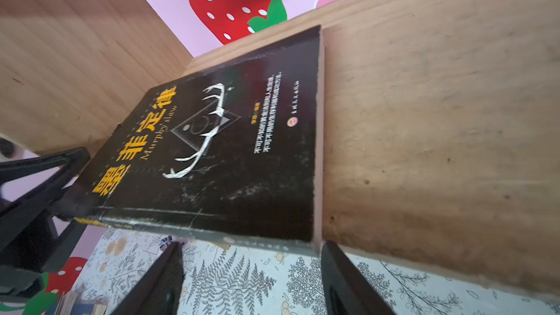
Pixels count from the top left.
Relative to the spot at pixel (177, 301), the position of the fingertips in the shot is higher.
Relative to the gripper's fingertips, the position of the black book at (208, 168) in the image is higher.
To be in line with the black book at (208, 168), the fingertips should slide 24mm to the left.
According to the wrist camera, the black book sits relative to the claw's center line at 4mm up.
